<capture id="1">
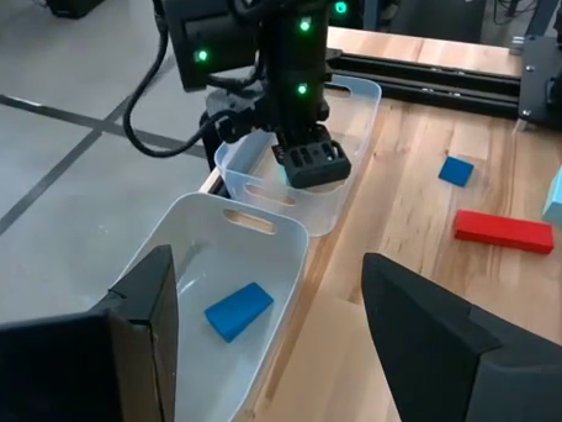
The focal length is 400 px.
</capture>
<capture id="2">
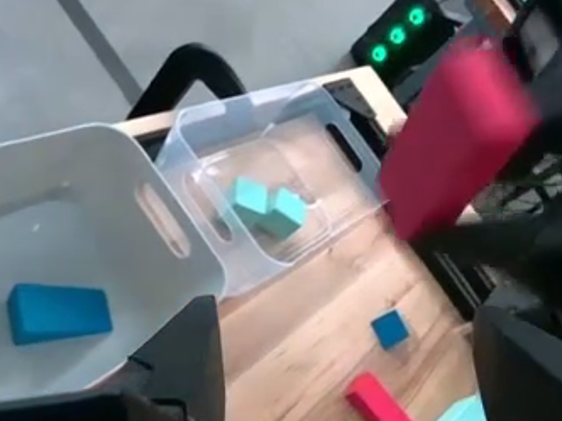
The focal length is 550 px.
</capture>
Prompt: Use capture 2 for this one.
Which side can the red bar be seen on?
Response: right

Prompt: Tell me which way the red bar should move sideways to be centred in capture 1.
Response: left

